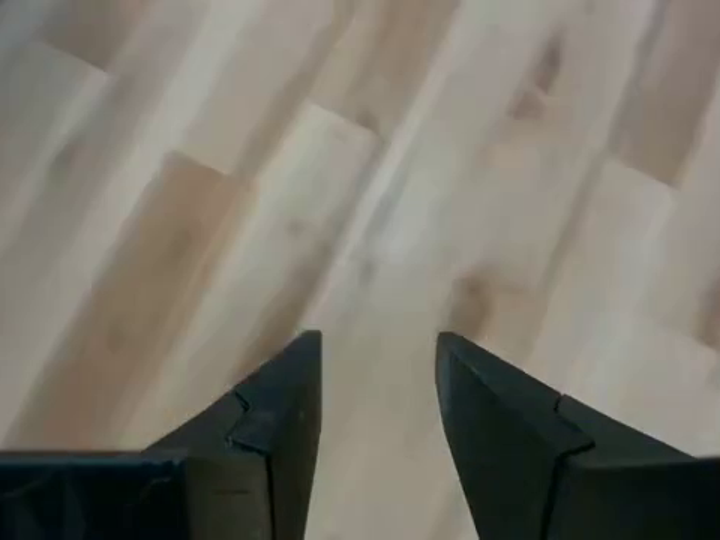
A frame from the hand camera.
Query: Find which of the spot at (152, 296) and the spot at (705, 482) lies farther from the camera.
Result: the spot at (152, 296)
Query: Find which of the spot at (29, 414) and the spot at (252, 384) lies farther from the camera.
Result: the spot at (29, 414)
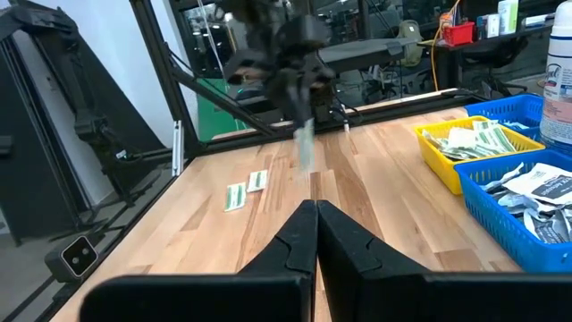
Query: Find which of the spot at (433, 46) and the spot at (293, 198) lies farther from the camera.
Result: the spot at (433, 46)
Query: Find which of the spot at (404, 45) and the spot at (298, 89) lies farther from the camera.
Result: the spot at (404, 45)
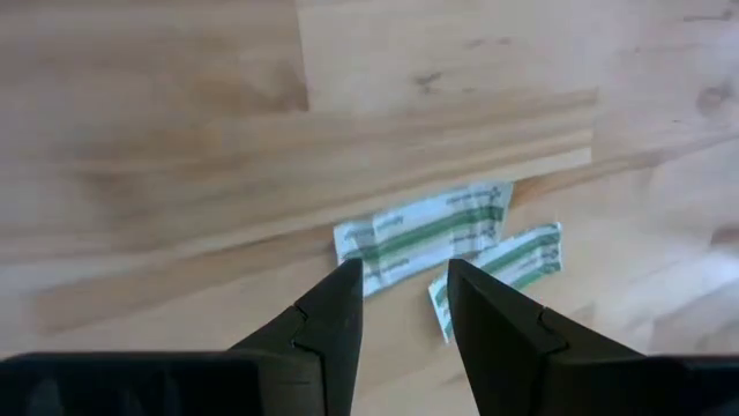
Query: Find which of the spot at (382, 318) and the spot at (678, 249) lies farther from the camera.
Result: the spot at (678, 249)
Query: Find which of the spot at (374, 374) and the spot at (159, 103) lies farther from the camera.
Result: the spot at (374, 374)
